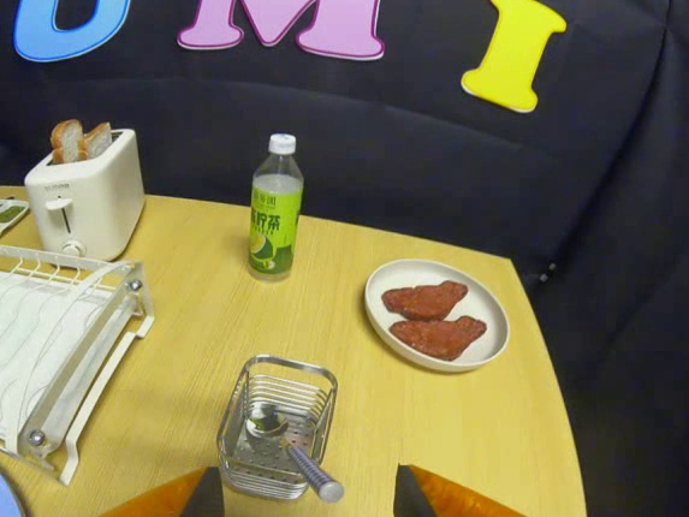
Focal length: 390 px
> Which lies at the greater depth: the surface at (x=58, y=326) or the surface at (x=215, y=254)? Reply in plain English.
I think the surface at (x=215, y=254).
> Which lies at the greater depth: the surface at (x=313, y=77) or the surface at (x=452, y=221)? Reply in plain English.
I think the surface at (x=452, y=221).
> Which lies at the greater depth: the surface at (x=189, y=499) or the surface at (x=49, y=113)? Reply in plain English.
I think the surface at (x=49, y=113).
